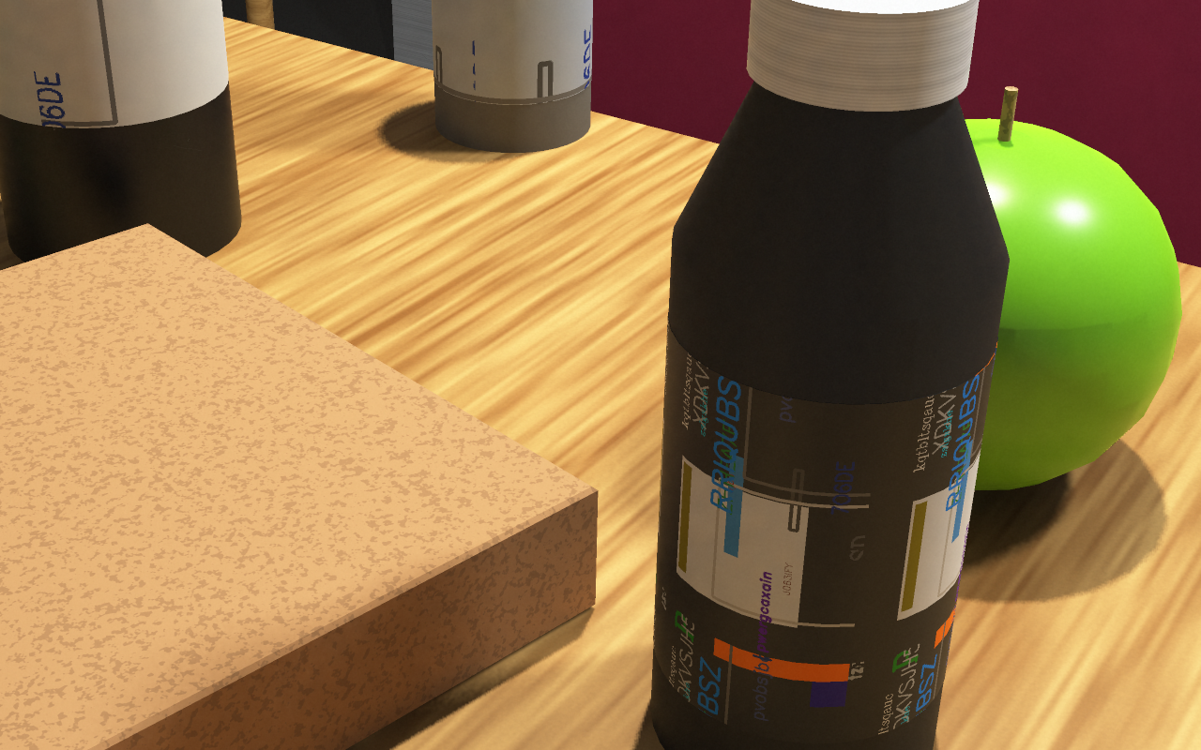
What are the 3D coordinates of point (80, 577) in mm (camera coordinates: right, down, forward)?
(-84, 33, 273)

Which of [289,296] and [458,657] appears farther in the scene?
[289,296]

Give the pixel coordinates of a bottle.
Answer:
(826, 388)

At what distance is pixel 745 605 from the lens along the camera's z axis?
250 mm

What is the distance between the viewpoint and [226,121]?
431 millimetres

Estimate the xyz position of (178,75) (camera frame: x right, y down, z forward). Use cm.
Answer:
(-10.2, -7.2, 40.8)

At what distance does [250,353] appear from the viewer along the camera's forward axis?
0.34 meters

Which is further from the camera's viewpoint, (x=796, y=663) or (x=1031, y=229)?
(x=1031, y=229)

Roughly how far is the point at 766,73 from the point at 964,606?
13.1cm

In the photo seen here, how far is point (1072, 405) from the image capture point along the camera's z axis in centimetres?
31.2

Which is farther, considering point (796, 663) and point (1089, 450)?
point (1089, 450)

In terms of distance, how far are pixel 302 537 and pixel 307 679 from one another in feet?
0.09

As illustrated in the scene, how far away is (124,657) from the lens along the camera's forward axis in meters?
0.26

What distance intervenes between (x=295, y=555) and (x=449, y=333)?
5.12 inches

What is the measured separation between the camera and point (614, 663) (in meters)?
0.30

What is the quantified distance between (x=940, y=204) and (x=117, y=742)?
137 millimetres

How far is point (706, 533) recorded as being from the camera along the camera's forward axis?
249 mm

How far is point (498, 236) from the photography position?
448 millimetres
